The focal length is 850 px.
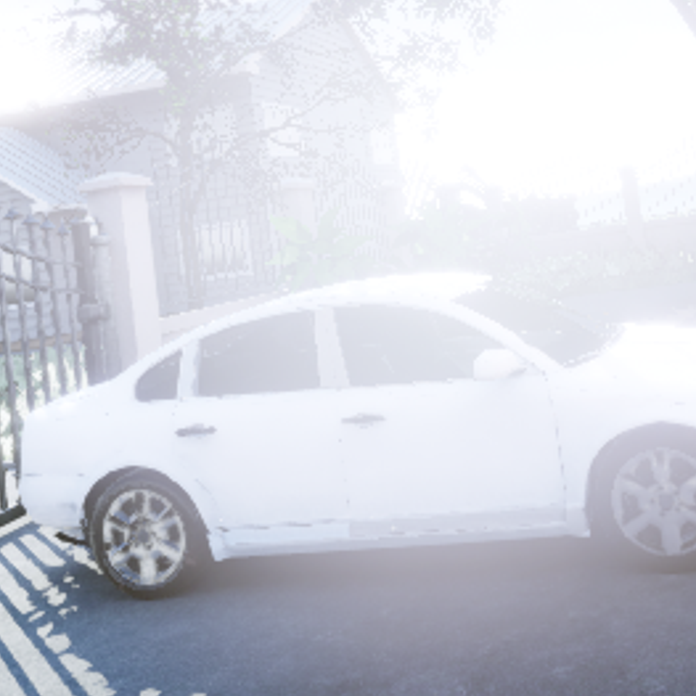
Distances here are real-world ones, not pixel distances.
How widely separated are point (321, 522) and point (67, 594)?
65.7 inches

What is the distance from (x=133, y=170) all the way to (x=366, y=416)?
20465 mm

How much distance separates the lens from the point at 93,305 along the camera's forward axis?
307 inches

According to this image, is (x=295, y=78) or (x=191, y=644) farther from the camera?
(x=295, y=78)

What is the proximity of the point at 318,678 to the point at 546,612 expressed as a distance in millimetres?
968

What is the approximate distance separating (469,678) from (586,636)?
0.50m

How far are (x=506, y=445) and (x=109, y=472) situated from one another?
85.8 inches

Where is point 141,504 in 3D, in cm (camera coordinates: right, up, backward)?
(-101, -74, -507)

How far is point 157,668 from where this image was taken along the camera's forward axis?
14.2ft

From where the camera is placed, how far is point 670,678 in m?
3.20

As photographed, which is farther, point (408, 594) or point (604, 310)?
point (604, 310)

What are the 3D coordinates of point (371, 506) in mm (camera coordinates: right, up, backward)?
(164, -744, -4545)

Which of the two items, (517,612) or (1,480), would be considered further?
(1,480)

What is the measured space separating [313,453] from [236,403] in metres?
0.51

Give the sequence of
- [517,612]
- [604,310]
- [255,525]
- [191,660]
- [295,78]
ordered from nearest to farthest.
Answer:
[517,612], [191,660], [255,525], [604,310], [295,78]

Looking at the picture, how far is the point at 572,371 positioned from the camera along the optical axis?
162 inches

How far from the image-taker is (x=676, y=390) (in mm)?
3865

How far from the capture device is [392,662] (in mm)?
3833

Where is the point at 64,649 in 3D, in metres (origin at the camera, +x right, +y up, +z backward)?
(-1.23, -1.33, -4.76)

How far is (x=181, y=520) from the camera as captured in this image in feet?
16.3

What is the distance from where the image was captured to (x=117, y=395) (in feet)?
17.0

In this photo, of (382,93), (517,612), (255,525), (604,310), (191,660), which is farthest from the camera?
(382,93)

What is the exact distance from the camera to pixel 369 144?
2840cm
